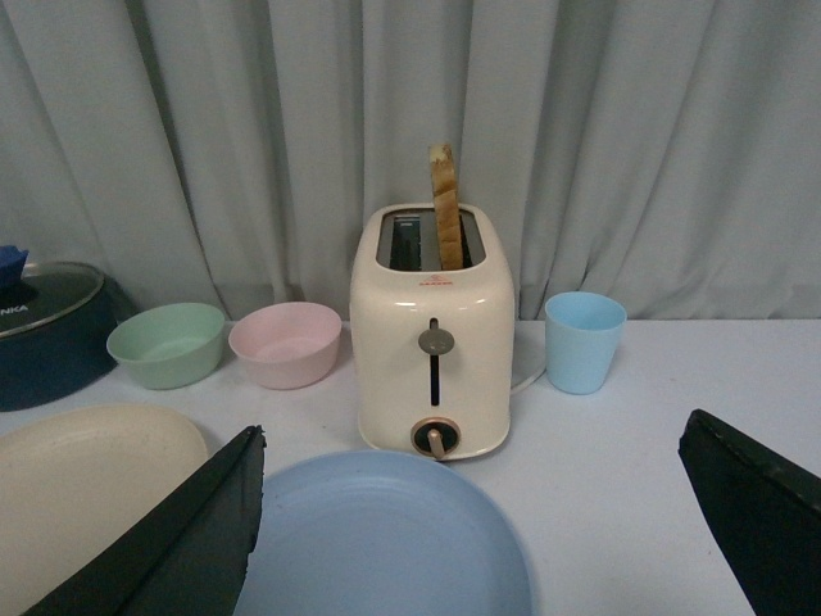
Question: how far is the blue plate at column 380, row 533 away from the gripper tips
Answer: It measures 0.305 m.

Question: how far is the toaster away from the gripper tips
Answer: It measures 0.254 m.

Question: how far is the light blue cup away from the gripper tips
Answer: It measures 0.409 m.

